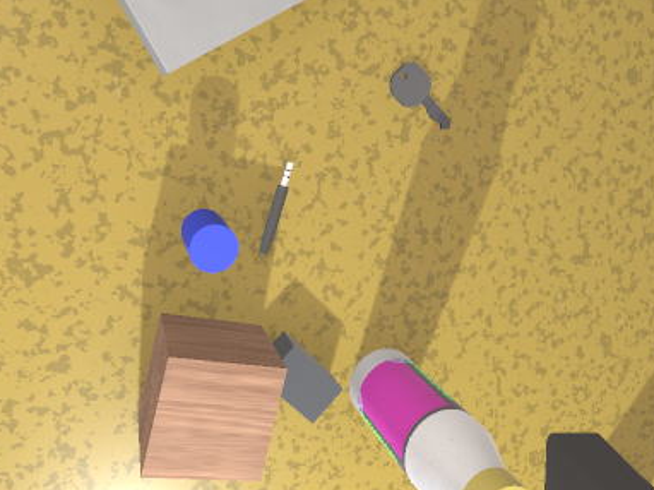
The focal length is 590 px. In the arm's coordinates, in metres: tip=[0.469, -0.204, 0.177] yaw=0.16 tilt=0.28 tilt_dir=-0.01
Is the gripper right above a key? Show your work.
Key: pixel (416, 91)
Spot straight below the gripper: (152, 203)
Gap right in the image ≈ 0.151 m
Gap up in the image ≈ 0.061 m
Image right, in the arm's axes = (cos(yaw), sin(yaw)) = (cos(0.16), sin(0.16)) = (0.987, 0.159)
Image up, in the arm's axes = (-sin(yaw), cos(yaw)) = (-0.159, 0.987)
Move = gap right · image right + gap up · image up = 0.151 · (0.987, 0.159) + 0.061 · (-0.159, 0.987) = (0.139, 0.084) m
New position = tip + move = (0.469, -0.204) + (0.139, 0.084) = (0.608, -0.120) m
Length of the move = √(0.139² + 0.084²) = 0.162 m
Lined up (within 0.02 m)? 0.162 ≥ 0.02, so no
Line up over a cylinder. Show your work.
Cylinder: pixel (209, 240)
Spot straight below the gripper: (152, 203)
Gap right in the image ≈ 0.025 m
Gap up in the image ≈ -0.011 m
Image right, in the arm's axes = (cos(yaw), sin(yaw)) = (cos(0.16), sin(0.16)) = (0.987, 0.159)
Image up, in the arm's axes = (-sin(yaw), cos(yaw)) = (-0.159, 0.987)
Move = gap right · image right + gap up · image up = 0.025 · (0.987, 0.159) + (-0.011) · (-0.159, 0.987) = (0.026, -0.007) m
New position = tip + move = (0.469, -0.204) + (0.026, -0.007) = (0.495, -0.211) m
Length of the move = √(0.026² + (-0.007)²) = 0.027 m
Lined up already (within 0.02 m)? 0.027 ≥ 0.02, so no
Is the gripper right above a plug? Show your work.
Plug: pixel (276, 211)
Spot straight below the gripper: (152, 203)
Gap right in the image ≈ 0.066 m
Gap up in the image ≈ -0.006 m
Image right, in the arm's axes = (cos(yaw), sin(yaw)) = (cos(0.16), sin(0.16)) = (0.987, 0.159)
Image up, in the arm's axes = (-sin(yaw), cos(yaw)) = (-0.159, 0.987)
Move = gap right · image right + gap up · image up = 0.066 · (0.987, 0.159) + (-0.006) · (-0.159, 0.987) = (0.066, 0.005) m
New position = tip + move = (0.469, -0.204) + (0.066, 0.005) = (0.535, -0.199) m
Length of the move = √(0.066² + 0.005²) = 0.066 m
Lined up (within 0.02 m)? 0.066 ≥ 0.02, so no
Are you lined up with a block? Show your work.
Block: pixel (209, 400)
Spot straight below the gripper: (152, 203)
Gap right in the image ≈ 0.022 m
Gap up in the image ≈ -0.083 m
Image right, in the arm's axes = (cos(yaw), sin(yaw)) = (cos(0.16), sin(0.16)) = (0.987, 0.159)
Image up, in the arm's axes = (-sin(yaw), cos(yaw)) = (-0.159, 0.987)
Move = gap right · image right + gap up · image up = 0.022 · (0.987, 0.159) + (-0.083) · (-0.159, 0.987) = (0.035, -0.078) m
New position = tip + move = (0.469, -0.204) + (0.035, -0.078) = (0.504, -0.282) m
Length of the move = √(0.035² + (-0.078)²) = 0.085 m
Lined up (within 0.02 m)? 0.085 ≥ 0.02, so no
